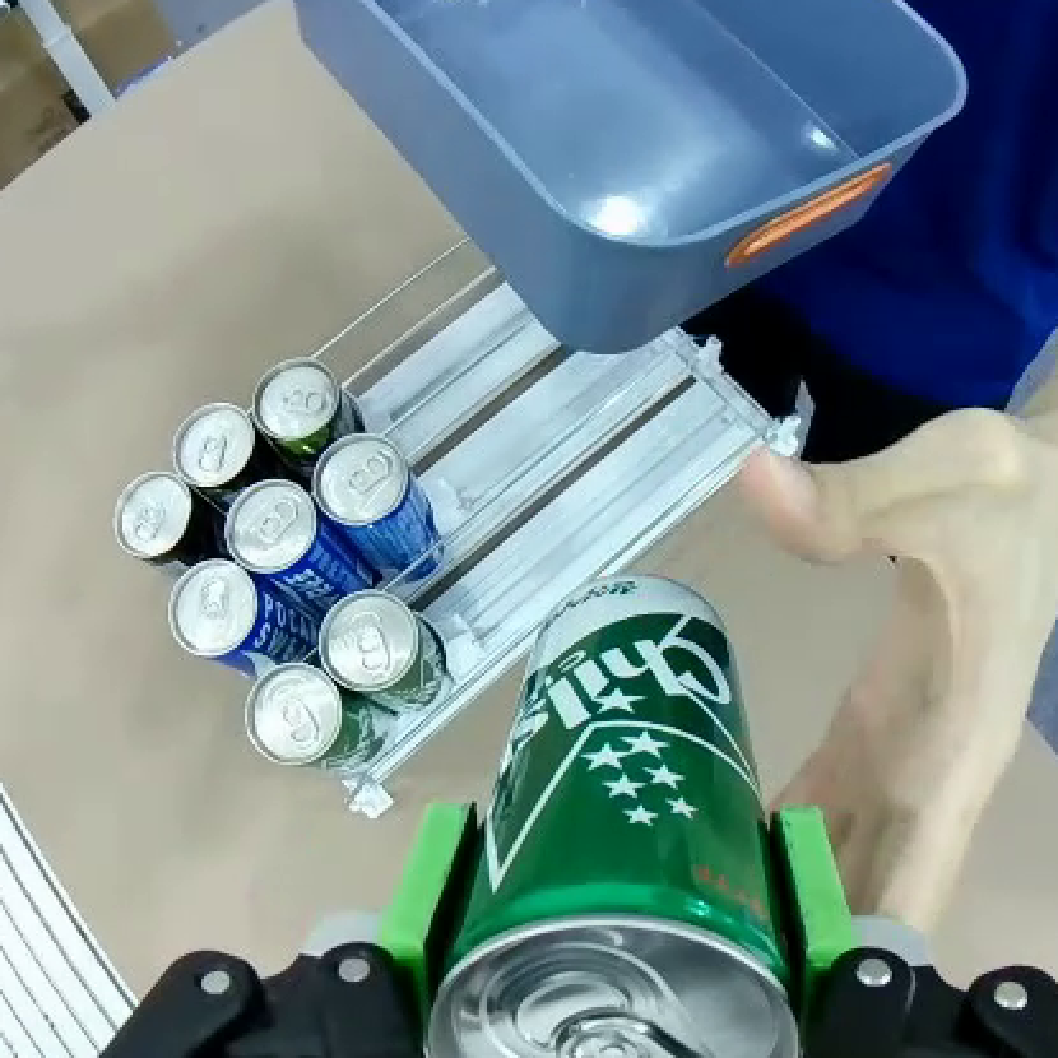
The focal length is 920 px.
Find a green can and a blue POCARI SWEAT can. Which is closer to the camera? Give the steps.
Green can: at (610, 1013), depth ≈ 10.8 cm
Blue POCARI SWEAT can: at (281, 539), depth ≈ 46.0 cm
Compare the depths: 10.8 < 46.0
Closer to the camera: green can
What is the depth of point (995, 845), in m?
0.56
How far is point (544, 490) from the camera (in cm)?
61.1
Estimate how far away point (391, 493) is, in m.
0.47
